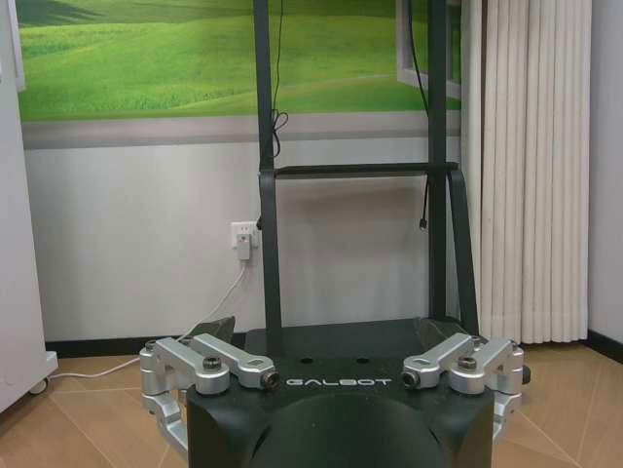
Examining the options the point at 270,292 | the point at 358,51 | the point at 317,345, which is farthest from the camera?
the point at 358,51

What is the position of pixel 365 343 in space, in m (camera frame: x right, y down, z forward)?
(0.171, 0.309, 1.106)

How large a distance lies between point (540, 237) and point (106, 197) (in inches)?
54.28

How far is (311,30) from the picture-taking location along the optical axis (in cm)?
121.0

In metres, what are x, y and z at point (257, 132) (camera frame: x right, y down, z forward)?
(-0.159, -0.340, 1.235)

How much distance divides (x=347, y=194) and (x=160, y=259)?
65.6 cm

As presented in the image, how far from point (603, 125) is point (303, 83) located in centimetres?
91.7

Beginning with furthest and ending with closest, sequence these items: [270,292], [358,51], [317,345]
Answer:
[358,51], [317,345], [270,292]

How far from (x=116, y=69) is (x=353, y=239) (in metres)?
0.931

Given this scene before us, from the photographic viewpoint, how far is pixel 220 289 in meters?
1.284

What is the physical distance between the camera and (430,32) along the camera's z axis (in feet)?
3.694

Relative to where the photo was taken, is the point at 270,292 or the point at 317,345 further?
the point at 317,345

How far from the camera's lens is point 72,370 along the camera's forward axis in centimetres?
117.0

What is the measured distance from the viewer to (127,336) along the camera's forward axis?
128.5cm

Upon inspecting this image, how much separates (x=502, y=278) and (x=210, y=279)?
3.061ft

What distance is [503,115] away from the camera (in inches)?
44.39

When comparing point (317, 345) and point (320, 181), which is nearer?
point (317, 345)

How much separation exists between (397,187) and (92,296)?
108.0 centimetres

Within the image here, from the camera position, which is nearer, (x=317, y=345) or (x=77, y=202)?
(x=317, y=345)

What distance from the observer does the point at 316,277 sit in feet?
4.261

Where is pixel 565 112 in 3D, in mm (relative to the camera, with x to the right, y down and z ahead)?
(776, -374, 1134)

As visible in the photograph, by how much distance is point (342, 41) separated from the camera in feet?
3.999

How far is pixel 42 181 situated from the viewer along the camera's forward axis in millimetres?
1212
